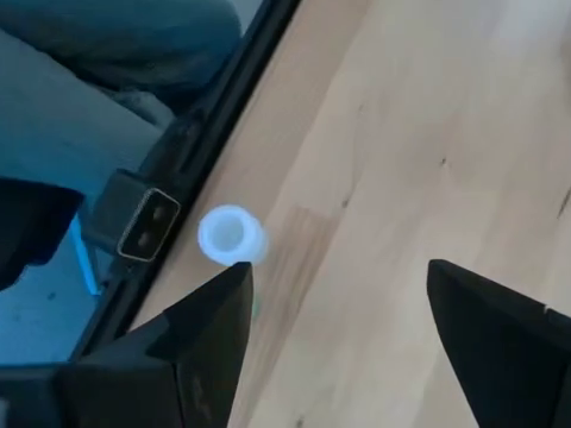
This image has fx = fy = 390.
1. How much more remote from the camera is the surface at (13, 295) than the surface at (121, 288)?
approximately 780mm
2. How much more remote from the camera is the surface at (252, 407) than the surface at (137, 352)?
approximately 193mm
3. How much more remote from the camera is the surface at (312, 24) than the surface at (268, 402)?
approximately 46mm
